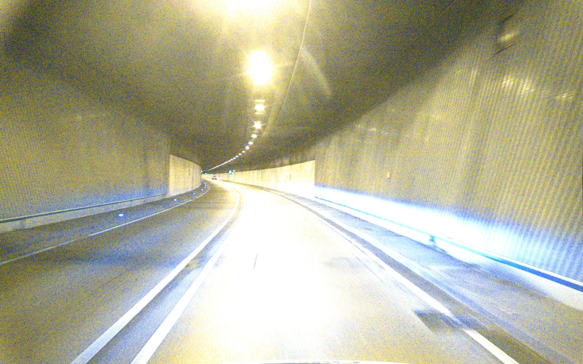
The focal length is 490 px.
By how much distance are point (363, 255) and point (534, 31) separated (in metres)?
5.16

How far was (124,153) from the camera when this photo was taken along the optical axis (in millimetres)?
20004

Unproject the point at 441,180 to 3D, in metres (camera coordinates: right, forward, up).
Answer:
(2.99, 10.06, -0.03)

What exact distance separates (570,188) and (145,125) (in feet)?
68.9

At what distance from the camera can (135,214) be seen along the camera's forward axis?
60.3 feet

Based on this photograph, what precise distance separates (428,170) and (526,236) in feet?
14.5

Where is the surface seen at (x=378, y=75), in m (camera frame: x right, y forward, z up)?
(2.74, 16.36, 3.28)

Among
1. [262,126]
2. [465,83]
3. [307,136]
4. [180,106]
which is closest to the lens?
[465,83]

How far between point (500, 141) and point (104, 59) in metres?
11.6

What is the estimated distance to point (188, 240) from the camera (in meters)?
12.0

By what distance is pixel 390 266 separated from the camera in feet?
28.7

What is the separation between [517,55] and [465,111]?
189cm

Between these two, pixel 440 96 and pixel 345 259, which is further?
pixel 440 96

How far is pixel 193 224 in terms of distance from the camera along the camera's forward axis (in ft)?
53.9

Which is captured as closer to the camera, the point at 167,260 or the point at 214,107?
the point at 167,260

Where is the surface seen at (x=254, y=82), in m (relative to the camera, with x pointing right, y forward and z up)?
(-1.45, 17.11, 3.23)

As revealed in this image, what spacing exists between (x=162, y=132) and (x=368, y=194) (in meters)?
15.4

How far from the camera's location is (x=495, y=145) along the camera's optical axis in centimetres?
771

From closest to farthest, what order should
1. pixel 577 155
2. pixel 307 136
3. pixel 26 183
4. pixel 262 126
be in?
1. pixel 577 155
2. pixel 26 183
3. pixel 262 126
4. pixel 307 136

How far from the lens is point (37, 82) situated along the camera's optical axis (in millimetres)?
12252

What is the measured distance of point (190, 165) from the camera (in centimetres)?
4634

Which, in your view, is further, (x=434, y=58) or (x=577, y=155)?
(x=434, y=58)

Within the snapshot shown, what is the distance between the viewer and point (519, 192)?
6.86m
